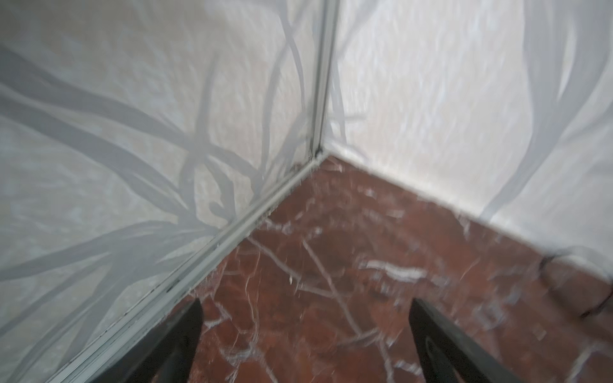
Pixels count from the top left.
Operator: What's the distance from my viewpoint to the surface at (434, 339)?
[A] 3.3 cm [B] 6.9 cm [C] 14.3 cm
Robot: [B] 6.9 cm
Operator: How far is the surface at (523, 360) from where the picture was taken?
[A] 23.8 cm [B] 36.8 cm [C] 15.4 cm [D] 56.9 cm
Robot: [A] 23.8 cm
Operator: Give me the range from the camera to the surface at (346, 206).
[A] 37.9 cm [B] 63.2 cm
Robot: [A] 37.9 cm
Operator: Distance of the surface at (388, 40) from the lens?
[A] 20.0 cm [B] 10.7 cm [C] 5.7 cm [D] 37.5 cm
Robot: [D] 37.5 cm
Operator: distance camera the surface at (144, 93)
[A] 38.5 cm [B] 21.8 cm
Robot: [B] 21.8 cm
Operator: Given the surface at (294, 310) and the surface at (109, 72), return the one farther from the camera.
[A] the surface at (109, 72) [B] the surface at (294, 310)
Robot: [B] the surface at (294, 310)
